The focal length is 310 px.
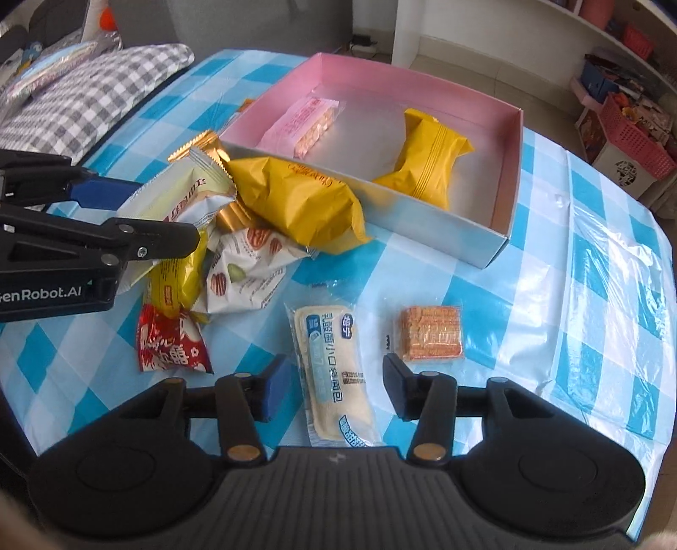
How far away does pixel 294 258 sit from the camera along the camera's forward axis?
0.188 m

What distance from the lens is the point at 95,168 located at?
0.295 meters

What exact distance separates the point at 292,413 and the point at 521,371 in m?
0.167

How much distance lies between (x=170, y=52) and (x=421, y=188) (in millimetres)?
462

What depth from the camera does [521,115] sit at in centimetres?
25.4

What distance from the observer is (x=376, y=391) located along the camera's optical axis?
7.80 inches

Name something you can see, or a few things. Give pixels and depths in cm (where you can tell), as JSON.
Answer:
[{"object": "red pouch", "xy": [169, 340], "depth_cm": 19.1}, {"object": "blue-and-white check tablecloth", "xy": [593, 262], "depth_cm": 23.6}, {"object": "long white-and-blue bread packet", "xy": [334, 376], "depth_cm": 17.9}, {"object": "square clear-wrapped orange cracker block", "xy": [430, 334]}, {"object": "white nut-print pouch", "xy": [250, 270], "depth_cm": 19.0}]

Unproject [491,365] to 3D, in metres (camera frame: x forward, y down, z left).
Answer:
(0.202, 0.056, -0.112)

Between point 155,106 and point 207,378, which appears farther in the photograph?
point 155,106

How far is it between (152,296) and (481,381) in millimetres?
247

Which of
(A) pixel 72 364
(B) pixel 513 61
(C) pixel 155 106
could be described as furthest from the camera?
(B) pixel 513 61

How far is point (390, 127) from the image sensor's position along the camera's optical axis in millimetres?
304

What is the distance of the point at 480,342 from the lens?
209 mm

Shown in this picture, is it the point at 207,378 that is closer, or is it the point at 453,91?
the point at 207,378

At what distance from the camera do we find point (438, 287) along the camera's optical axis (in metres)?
0.227

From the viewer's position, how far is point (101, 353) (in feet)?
0.686

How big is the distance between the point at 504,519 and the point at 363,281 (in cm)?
19.9

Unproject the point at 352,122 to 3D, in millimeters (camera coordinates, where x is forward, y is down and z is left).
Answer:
(309, -180, -18)
